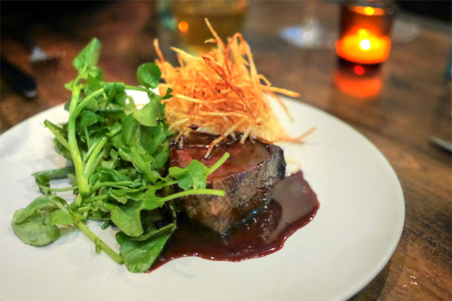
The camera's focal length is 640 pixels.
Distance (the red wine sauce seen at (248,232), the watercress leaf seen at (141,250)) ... 3 inches.
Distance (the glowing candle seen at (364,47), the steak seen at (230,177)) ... 13 inches.
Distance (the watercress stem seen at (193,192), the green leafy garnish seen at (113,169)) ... 2 inches.
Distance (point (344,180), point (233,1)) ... 10 inches.
